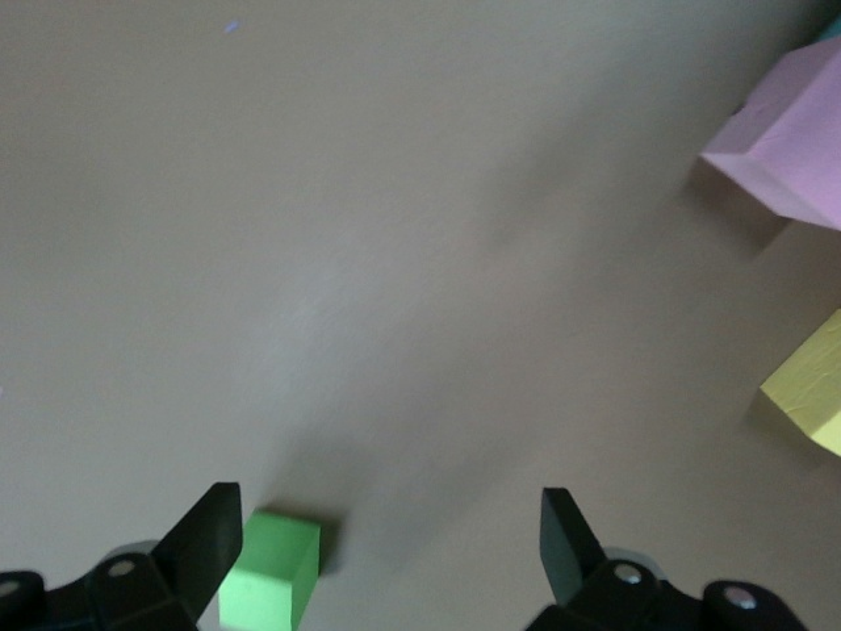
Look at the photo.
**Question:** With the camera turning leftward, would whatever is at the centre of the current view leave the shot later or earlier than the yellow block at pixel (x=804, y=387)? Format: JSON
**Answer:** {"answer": "later"}

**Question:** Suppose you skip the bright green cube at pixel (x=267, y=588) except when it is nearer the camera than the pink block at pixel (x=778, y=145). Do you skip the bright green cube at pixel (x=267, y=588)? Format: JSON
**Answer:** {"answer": "yes"}

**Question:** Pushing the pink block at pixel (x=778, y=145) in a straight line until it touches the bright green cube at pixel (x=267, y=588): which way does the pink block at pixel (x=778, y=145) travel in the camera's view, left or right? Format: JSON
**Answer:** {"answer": "left"}

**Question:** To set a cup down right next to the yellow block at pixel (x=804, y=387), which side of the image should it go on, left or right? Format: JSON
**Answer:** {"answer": "right"}

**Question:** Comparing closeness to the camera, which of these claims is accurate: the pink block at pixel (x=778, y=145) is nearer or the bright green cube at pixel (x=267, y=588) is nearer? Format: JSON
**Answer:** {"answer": "the pink block is nearer"}

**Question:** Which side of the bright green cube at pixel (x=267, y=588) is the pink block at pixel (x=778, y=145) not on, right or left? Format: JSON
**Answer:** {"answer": "left"}

